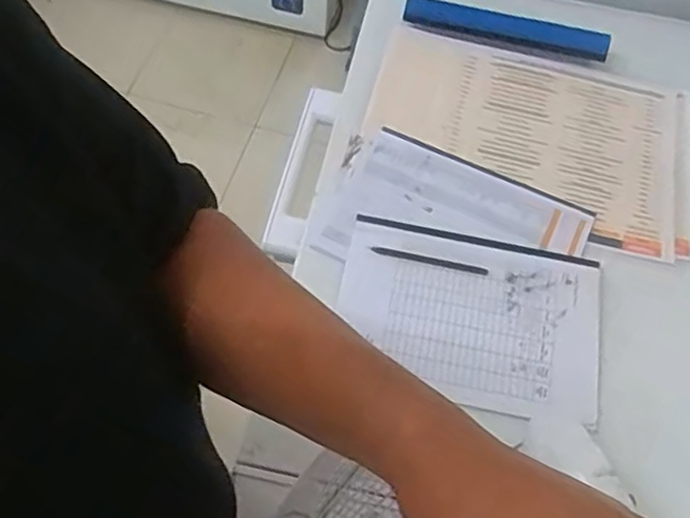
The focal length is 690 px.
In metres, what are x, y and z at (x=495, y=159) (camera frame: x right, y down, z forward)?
(0.200, -0.133, 0.919)

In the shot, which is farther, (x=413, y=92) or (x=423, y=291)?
(x=413, y=92)

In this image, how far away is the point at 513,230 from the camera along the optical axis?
0.84 metres

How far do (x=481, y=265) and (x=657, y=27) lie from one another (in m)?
0.57

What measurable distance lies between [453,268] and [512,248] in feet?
0.27

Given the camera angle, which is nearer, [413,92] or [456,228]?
[456,228]

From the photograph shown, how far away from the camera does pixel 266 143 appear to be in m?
1.99

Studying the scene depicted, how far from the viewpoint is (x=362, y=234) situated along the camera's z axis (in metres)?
0.83

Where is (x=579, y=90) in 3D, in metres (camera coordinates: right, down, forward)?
(0.337, -0.243, 0.994)

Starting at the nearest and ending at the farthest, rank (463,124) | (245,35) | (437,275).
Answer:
1. (437,275)
2. (463,124)
3. (245,35)

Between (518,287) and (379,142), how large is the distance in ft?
0.90

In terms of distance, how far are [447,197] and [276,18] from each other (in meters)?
1.48

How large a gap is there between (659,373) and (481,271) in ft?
0.81

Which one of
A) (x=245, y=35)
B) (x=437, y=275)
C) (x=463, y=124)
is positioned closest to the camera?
(x=437, y=275)

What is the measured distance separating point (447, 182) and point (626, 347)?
0.30 meters

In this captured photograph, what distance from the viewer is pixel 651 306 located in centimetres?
83.2

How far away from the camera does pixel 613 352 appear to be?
2.706 feet

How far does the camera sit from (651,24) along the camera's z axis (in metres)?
1.08

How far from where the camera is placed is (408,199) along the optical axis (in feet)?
2.86

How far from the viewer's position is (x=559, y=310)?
792 millimetres

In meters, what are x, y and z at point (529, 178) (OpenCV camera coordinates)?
(0.243, -0.106, 0.908)

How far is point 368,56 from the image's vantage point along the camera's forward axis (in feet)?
3.33
